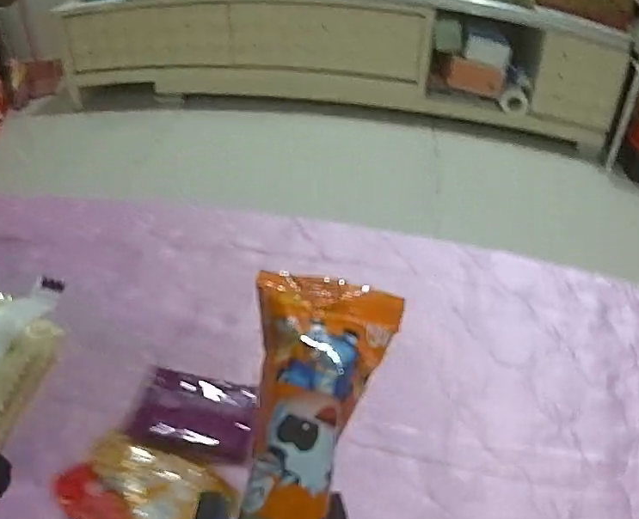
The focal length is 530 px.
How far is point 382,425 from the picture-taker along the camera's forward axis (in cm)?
30.3

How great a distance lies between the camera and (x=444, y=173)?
133.0 centimetres

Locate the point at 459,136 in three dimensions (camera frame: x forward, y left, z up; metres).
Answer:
(1.482, -0.408, 0.372)

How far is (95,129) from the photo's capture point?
1501 millimetres

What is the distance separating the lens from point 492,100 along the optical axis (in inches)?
57.85

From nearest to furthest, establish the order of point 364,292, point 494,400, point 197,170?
1. point 364,292
2. point 494,400
3. point 197,170

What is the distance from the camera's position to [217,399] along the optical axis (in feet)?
0.98

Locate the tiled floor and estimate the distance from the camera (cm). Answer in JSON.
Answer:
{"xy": [266, 150], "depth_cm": 137.5}

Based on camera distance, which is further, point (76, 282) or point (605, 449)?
point (76, 282)

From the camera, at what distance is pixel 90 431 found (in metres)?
0.29

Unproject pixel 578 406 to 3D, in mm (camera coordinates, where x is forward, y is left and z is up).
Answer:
(319, -179, -91)

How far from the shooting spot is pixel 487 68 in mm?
1397

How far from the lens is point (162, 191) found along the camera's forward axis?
4.068ft

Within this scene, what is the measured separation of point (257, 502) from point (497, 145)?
152.7cm

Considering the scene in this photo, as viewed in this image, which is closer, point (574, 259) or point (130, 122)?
point (574, 259)

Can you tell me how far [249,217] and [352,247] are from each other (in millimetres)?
92

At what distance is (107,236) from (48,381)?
0.502 feet

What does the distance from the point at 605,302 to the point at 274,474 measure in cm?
39.0
